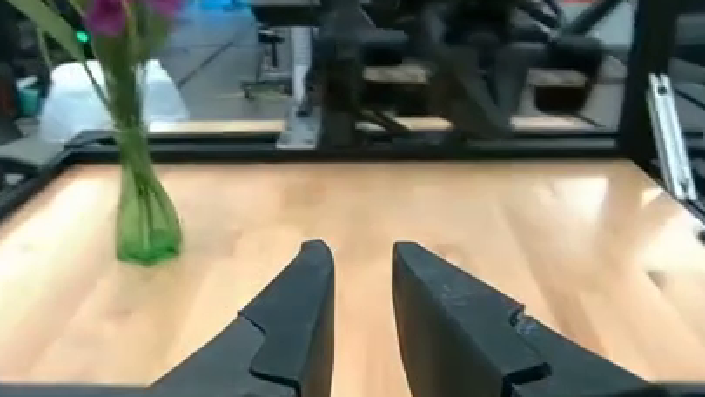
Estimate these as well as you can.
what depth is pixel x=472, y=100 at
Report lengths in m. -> 0.404
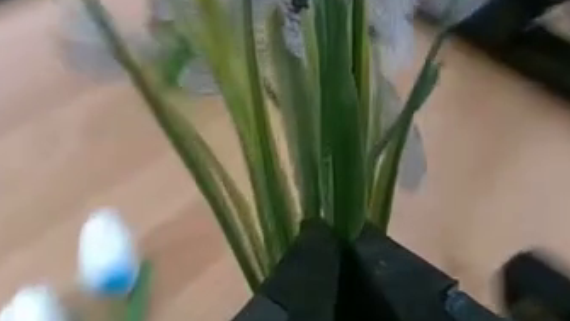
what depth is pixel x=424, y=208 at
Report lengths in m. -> 0.410
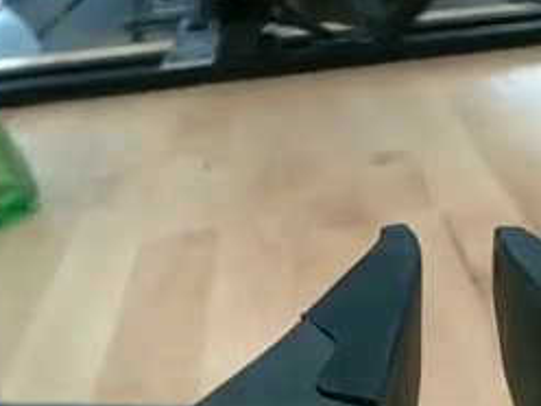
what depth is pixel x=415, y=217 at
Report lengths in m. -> 0.444
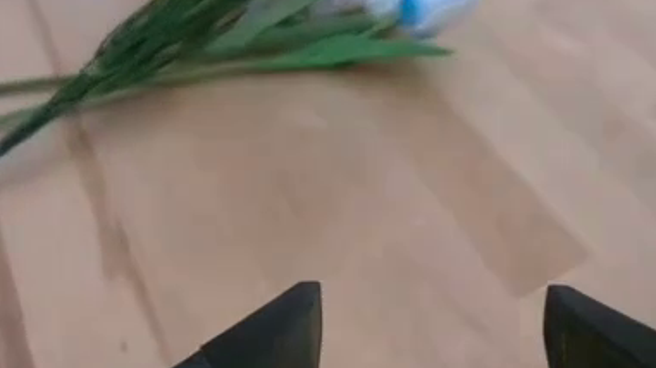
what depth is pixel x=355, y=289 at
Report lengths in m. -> 0.245
